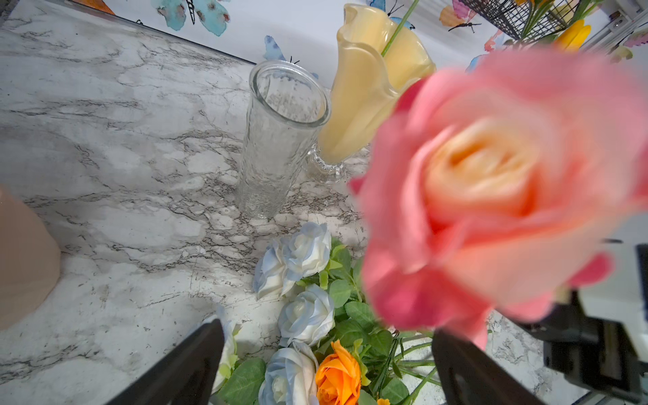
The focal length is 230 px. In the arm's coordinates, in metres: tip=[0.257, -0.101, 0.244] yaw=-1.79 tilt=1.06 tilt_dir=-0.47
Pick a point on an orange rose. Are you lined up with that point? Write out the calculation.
Orange rose: at (338, 376)
Spot straight below the gripper: (248, 346)
Gap right in the image ≈ 0.079 m
Gap up in the image ≈ -0.025 m
Image right, in the arm's axes = (cos(yaw), sin(yaw)) = (cos(-1.79), sin(-1.79)) = (-0.217, -0.976)
Image up, in the arm's axes = (-sin(yaw), cos(yaw)) = (0.976, -0.217)
Move = gap right · image right + gap up · image up = 0.079 · (-0.217, -0.976) + (-0.025) · (0.976, -0.217) = (-0.042, -0.072) m
Target = tip + move = (0.257, -0.101) + (-0.042, -0.072) = (0.215, -0.173) m
Distance to move = √((-0.042)² + (-0.072)²) = 0.083 m
Lined up (within 0.02 m)? 0.083 ≥ 0.02, so no
